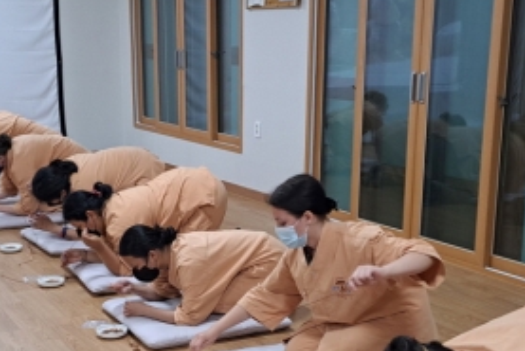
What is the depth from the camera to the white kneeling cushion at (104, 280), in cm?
414.8
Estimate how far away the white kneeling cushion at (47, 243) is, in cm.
489.8
